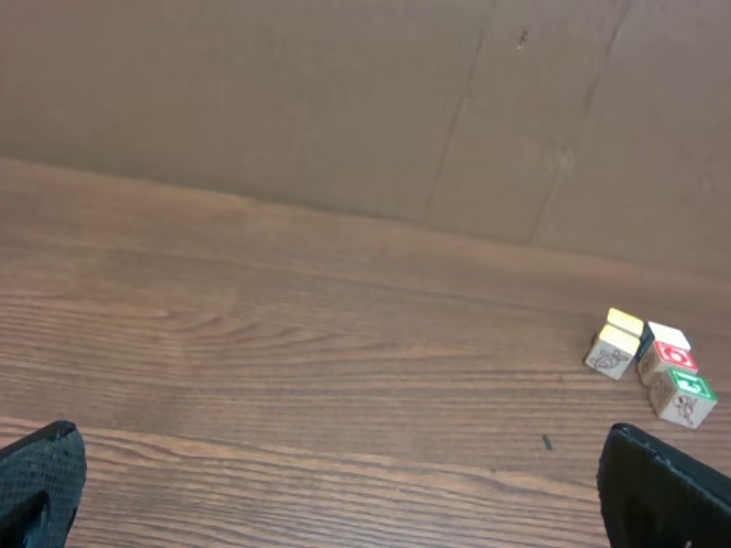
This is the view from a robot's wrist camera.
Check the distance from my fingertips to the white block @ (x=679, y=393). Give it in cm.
39.1 cm.
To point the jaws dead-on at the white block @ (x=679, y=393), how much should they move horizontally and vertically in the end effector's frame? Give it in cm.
Right 26.5 cm, then down 17.5 cm.
